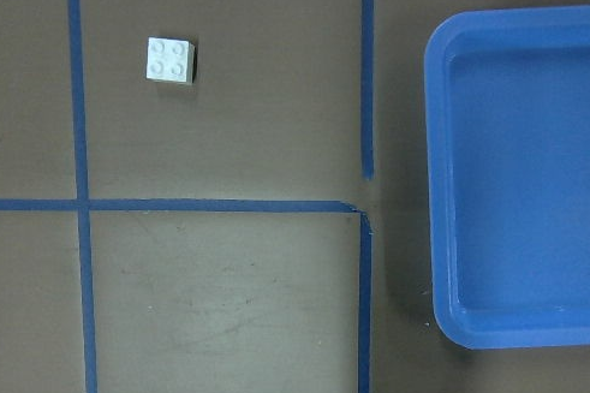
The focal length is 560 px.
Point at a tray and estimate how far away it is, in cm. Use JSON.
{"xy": [572, 113], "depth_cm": 45.8}
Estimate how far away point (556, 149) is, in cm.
46.2
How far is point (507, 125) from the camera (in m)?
0.460
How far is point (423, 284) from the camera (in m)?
0.479
